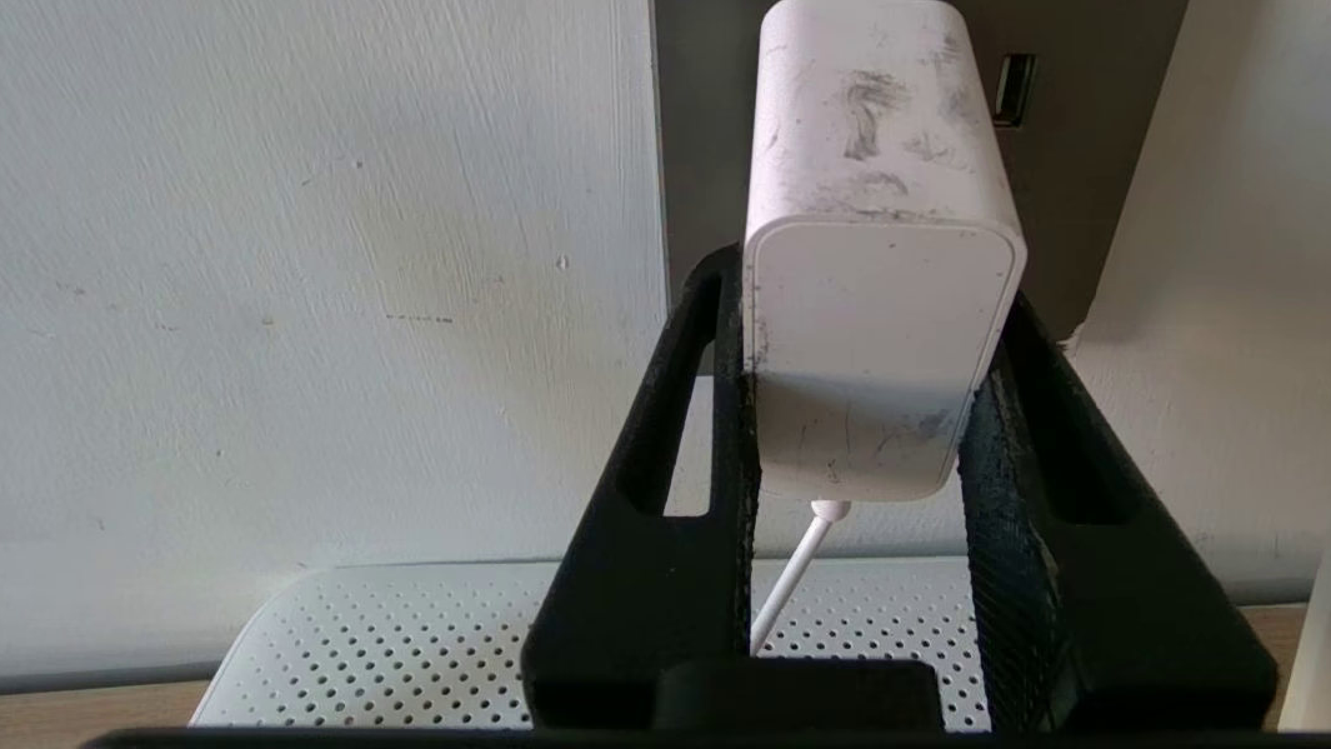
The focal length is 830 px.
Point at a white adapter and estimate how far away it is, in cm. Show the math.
Pixel: (884, 246)
Edge pixels: (743, 243), (1025, 254)
Span in pixels = √((1025 − 743)² + (254 − 243)²) = 282 px
Real span ≈ 3.0 cm
Distance from the camera = focal length × real span / span in pixels = 830 × 3.0 / 282 = 8.8 cm
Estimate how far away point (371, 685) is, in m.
0.186
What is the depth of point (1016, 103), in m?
0.140
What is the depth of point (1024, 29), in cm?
13.3
